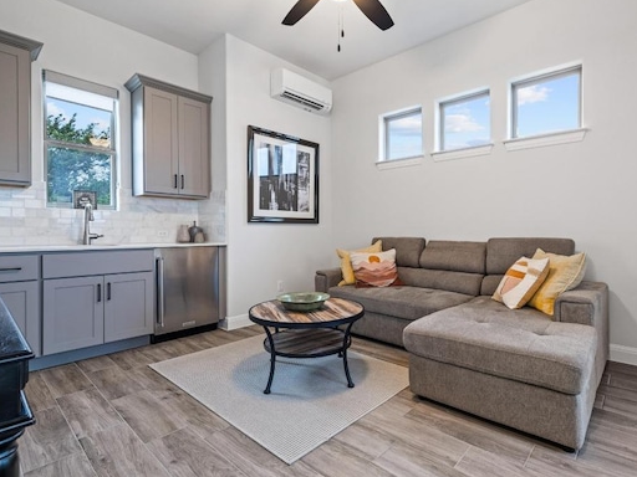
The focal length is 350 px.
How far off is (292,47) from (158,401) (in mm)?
3667

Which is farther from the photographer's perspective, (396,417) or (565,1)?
(565,1)

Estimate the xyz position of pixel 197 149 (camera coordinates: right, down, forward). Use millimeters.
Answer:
(-1301, -971, 3929)

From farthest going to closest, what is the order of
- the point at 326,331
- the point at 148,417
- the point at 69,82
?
1. the point at 69,82
2. the point at 326,331
3. the point at 148,417

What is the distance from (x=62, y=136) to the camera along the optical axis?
344 cm

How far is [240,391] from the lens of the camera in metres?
2.32

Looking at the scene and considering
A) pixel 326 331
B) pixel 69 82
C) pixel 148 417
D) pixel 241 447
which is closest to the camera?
pixel 241 447

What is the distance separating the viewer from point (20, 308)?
2705 mm

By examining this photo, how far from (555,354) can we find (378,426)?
95 cm

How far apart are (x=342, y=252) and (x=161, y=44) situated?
3.01m

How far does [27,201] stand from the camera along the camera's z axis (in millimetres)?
3201

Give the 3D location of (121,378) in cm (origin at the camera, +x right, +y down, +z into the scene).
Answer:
(-138, 98, 264)

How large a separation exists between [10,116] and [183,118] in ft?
4.46

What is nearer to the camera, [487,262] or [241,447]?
[241,447]

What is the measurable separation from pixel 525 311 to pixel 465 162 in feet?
5.49

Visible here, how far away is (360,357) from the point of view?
285 centimetres

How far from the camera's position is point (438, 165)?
3686 mm

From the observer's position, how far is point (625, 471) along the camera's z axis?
143 cm

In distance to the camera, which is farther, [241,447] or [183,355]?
[183,355]

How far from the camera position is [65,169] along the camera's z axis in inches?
136

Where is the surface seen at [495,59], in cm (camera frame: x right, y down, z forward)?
(171, -173, 323)

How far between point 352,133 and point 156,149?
91.2 inches

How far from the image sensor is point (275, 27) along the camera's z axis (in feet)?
11.9
